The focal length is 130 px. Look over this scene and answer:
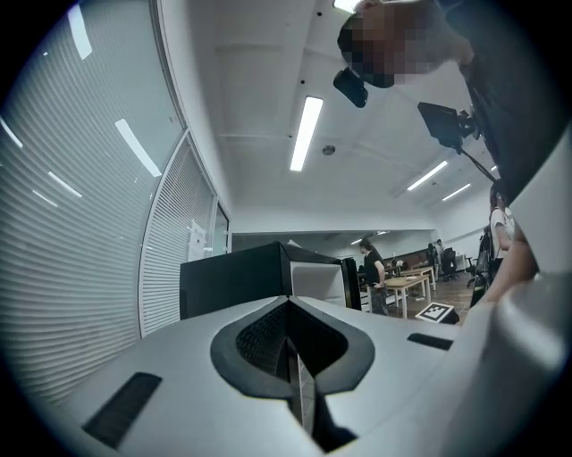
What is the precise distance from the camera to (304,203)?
10.788 ft

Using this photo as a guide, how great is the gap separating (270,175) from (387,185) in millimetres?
3463

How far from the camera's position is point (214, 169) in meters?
1.725

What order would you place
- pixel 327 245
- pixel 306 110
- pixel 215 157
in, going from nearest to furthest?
pixel 306 110
pixel 215 157
pixel 327 245

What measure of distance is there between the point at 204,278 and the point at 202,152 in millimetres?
1635

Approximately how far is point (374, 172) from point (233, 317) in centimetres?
411.3

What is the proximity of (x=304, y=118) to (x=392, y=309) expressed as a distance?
4216 millimetres

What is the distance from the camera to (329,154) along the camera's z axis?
1876mm

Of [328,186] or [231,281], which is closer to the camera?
[231,281]

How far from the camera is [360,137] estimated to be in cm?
224.5

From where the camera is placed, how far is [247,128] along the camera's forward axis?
1.966 m

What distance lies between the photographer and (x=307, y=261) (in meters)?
0.213

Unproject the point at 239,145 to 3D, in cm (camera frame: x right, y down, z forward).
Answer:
(-86.4, -160.5, 218.9)

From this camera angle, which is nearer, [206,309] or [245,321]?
[245,321]

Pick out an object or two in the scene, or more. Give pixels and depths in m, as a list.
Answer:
- fridge [236,281]: 0.179 m

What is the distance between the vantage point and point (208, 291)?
0.699ft

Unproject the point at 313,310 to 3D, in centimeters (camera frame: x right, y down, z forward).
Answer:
(1.9, 5.3, 8.3)

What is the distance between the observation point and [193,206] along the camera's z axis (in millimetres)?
1213
